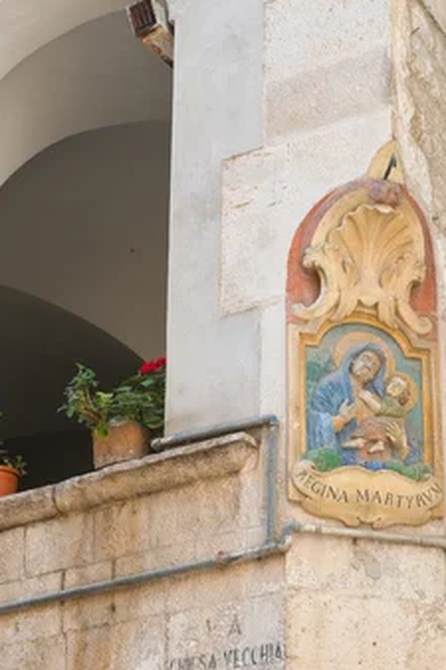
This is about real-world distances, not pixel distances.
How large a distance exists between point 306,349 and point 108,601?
1.26 m

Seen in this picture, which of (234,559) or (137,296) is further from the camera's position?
(137,296)

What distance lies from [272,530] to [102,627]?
0.82 meters

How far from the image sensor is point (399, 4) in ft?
27.3

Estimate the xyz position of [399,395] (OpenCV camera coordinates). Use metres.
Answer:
(0.69, 0.24, 7.71)

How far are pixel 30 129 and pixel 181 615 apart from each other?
12.2 ft

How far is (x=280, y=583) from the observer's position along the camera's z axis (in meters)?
7.23

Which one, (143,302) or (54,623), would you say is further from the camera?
(143,302)

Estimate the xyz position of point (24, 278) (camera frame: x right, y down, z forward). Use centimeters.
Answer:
(-126, -36, 1256)

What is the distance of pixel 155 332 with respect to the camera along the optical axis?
12657 millimetres

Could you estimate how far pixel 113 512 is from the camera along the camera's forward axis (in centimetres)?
783

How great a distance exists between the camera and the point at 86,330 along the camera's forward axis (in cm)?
1276

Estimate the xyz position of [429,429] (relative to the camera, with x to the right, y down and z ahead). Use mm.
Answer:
(807, 368, 7679)

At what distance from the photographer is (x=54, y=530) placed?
26.1 ft

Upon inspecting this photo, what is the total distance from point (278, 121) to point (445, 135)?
2.50 feet

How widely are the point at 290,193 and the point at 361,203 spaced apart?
13.8 inches

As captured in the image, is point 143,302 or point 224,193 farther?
point 143,302

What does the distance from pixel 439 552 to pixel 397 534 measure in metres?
0.17

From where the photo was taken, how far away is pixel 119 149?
1178 cm

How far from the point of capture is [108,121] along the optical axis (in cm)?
1049

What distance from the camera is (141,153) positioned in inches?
466
